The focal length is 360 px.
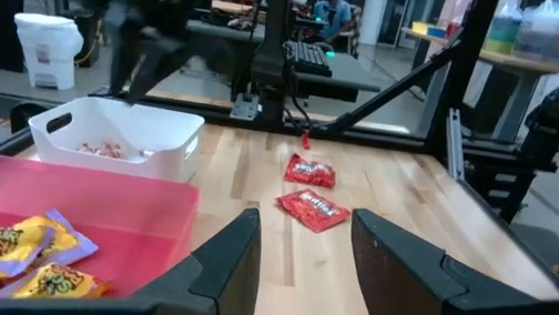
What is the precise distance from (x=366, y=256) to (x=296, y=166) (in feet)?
1.67

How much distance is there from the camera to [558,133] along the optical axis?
2.488 feet

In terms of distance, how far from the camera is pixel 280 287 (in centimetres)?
35.9

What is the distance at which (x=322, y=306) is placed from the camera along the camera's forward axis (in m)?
0.34

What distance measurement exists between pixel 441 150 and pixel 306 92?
1.440ft

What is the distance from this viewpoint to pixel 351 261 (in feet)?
1.36

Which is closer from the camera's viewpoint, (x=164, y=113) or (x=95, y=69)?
(x=164, y=113)

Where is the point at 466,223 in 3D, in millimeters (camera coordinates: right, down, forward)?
(278, 98, 535)

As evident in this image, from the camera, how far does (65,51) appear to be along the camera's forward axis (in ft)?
10.75

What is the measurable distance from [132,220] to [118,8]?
223 mm

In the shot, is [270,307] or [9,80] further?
[9,80]

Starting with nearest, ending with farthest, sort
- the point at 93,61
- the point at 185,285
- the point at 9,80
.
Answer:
the point at 185,285, the point at 9,80, the point at 93,61

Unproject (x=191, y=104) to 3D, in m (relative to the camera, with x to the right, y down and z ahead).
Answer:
(-0.193, -0.115, 0.785)

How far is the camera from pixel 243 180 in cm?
55.2

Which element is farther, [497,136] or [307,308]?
[497,136]

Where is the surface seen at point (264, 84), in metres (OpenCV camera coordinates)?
(-0.031, -0.147, 0.728)

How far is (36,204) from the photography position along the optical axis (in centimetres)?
38.9

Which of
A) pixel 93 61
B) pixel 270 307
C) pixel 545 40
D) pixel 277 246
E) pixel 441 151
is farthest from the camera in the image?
pixel 93 61

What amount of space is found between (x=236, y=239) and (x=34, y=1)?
4.69 m

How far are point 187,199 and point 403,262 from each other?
0.33 metres

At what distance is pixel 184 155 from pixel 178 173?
1.02 inches

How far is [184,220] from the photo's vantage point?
1.285 feet

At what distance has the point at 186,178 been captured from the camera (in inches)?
19.90
